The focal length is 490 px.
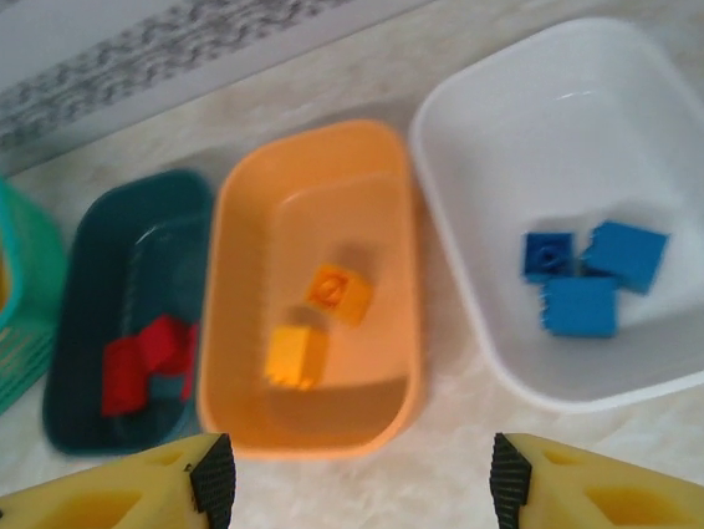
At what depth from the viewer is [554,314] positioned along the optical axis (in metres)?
0.302

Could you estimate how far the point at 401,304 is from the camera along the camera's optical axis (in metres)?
0.377

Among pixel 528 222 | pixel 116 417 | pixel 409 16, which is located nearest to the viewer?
pixel 528 222

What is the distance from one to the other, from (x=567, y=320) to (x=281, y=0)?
1.277 ft

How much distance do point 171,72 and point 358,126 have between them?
282mm

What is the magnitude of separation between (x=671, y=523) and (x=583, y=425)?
0.271m

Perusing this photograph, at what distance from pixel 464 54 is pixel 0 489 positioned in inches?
24.26

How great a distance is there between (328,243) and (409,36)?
0.726 feet

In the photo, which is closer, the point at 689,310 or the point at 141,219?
the point at 689,310

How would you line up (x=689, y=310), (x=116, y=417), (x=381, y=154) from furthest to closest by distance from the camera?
(x=116, y=417)
(x=381, y=154)
(x=689, y=310)

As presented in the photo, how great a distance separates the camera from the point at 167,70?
53.6cm

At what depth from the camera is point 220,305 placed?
38.3 centimetres

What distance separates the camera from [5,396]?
50.0 cm

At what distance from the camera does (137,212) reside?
492mm

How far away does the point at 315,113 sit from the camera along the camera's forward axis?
0.488 meters

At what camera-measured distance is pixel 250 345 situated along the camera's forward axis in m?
0.406

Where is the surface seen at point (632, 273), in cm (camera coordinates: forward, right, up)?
(29.0, 16.9, -0.5)

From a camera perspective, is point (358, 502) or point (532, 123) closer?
point (358, 502)

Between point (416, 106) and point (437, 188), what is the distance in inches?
5.55

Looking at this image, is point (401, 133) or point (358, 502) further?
point (401, 133)

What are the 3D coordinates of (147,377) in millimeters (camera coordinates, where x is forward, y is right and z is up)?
(453, -189, -105)

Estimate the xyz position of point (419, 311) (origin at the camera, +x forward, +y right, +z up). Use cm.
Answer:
(32.1, 4.5, -3.1)

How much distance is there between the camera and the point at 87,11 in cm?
46.8
